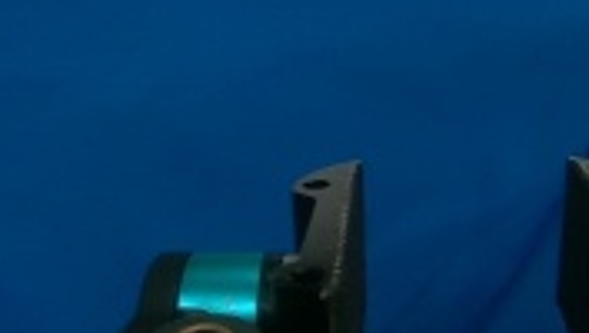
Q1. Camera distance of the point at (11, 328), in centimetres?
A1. About 16.8 centimetres.

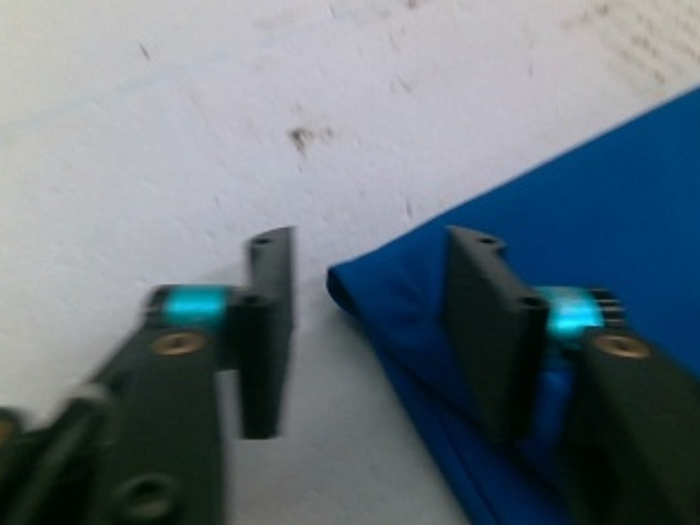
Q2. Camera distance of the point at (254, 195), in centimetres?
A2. About 12.8 centimetres.

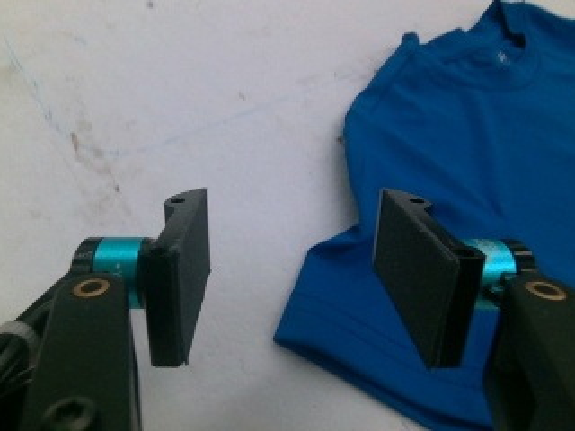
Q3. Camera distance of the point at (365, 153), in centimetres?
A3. About 19.5 centimetres.

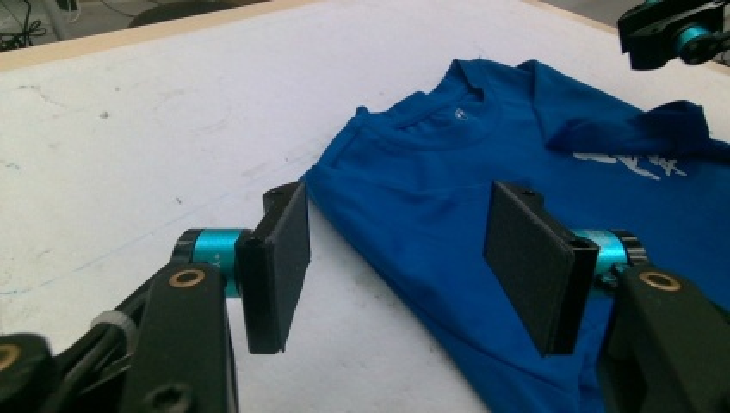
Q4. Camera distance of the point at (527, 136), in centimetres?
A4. About 27.3 centimetres.

